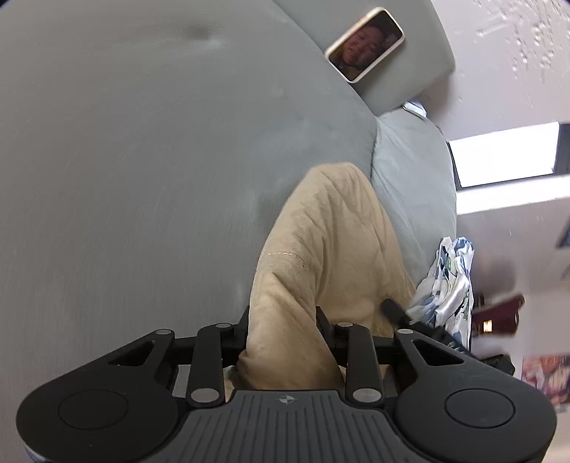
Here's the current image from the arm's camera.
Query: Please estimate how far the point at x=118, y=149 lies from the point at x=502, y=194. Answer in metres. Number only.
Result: 1.552
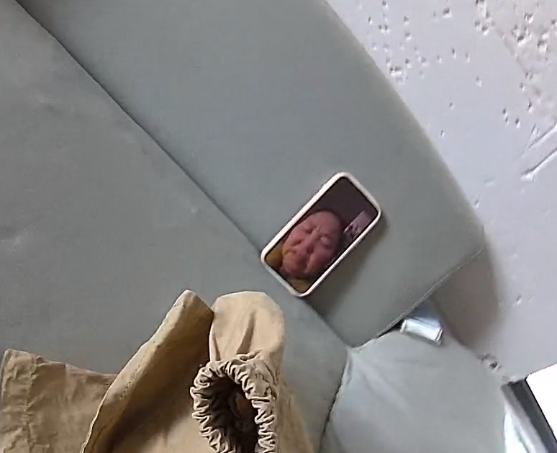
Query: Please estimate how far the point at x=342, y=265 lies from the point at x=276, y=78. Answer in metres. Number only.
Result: 0.281
